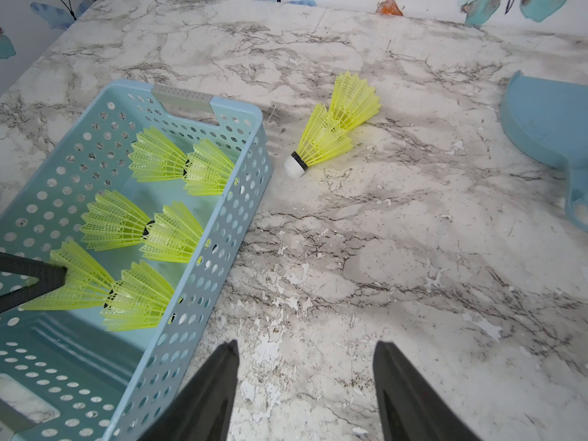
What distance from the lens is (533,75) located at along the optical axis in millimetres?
310

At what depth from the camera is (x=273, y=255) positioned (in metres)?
0.274

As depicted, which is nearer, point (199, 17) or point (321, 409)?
point (321, 409)

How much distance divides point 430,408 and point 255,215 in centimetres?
24.9

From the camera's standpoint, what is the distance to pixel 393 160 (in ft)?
0.967

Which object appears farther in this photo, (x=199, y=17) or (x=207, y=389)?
(x=199, y=17)

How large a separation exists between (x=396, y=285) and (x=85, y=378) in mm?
314

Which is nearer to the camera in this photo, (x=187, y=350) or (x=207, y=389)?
(x=207, y=389)

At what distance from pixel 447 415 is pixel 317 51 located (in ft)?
1.422

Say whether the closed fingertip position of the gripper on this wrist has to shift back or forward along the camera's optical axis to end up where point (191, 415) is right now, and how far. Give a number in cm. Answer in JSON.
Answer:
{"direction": "back", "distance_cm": 2.8}

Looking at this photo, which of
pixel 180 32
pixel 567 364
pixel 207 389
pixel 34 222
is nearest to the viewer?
pixel 207 389

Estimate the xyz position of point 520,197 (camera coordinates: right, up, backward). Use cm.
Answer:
(24.1, 2.3, -25.7)

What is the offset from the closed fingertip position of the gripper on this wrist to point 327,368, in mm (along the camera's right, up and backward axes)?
(29, -76, -132)

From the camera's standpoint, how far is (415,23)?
375 mm

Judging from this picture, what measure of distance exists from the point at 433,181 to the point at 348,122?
0.116 meters

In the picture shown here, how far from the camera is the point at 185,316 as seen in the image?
0.208 m

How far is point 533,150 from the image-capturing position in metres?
0.260

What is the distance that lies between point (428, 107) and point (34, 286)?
0.441m

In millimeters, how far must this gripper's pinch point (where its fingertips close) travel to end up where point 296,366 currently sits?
156

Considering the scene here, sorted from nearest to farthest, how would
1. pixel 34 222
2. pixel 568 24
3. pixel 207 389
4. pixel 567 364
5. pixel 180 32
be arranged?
pixel 207 389 → pixel 567 364 → pixel 34 222 → pixel 568 24 → pixel 180 32

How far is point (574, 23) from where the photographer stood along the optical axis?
1.019 ft

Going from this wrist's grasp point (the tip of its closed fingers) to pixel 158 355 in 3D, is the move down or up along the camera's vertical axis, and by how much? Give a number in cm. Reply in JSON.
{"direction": "down", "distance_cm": 4.2}

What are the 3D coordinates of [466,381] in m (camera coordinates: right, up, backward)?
(0.147, -0.128, -0.208)

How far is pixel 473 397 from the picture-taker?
20.4 centimetres

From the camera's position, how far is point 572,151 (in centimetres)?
26.4

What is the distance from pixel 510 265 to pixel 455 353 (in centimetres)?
9.8

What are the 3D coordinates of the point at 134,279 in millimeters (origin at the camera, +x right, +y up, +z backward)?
(-146, -51, -230)
